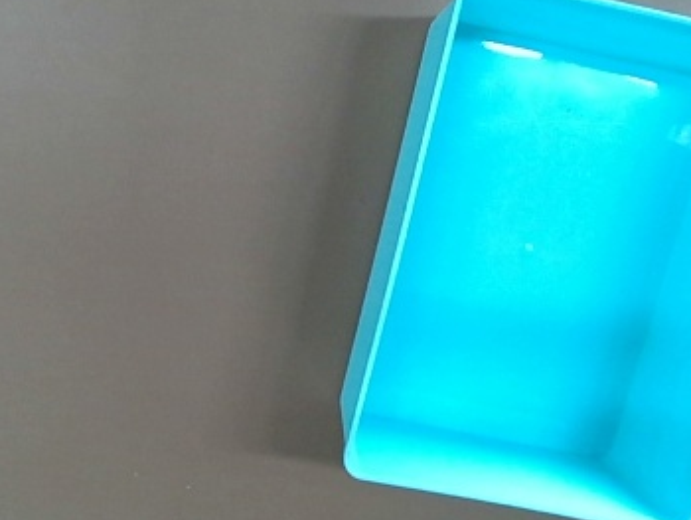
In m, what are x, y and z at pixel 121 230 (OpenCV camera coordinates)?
(-0.166, -0.022, 0.550)

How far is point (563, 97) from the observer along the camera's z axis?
584mm

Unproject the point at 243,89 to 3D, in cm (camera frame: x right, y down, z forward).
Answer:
(-7.4, -12.2, 54.7)

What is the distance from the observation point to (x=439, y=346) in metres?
0.60

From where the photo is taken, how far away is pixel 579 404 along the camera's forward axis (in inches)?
24.61

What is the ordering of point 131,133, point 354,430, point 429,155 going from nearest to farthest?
1. point 354,430
2. point 131,133
3. point 429,155

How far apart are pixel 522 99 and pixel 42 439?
1.455ft

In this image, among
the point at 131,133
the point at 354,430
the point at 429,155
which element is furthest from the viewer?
the point at 429,155

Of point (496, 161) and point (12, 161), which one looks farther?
point (496, 161)

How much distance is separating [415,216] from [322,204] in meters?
0.07

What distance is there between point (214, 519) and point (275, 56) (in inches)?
14.16

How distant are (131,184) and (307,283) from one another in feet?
0.49

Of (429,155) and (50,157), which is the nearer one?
(50,157)

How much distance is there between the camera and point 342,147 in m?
0.56

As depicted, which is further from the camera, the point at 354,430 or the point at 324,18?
the point at 324,18

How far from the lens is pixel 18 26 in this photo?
516 millimetres

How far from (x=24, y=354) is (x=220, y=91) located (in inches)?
9.71

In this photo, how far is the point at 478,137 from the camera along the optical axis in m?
0.58

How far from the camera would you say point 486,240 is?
0.59 meters

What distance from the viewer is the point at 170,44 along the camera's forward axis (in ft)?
1.75

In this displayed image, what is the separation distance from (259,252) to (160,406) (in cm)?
14.2

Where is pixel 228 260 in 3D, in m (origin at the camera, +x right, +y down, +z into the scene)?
(-0.088, 0.000, 0.566)

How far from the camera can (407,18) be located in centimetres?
55.6
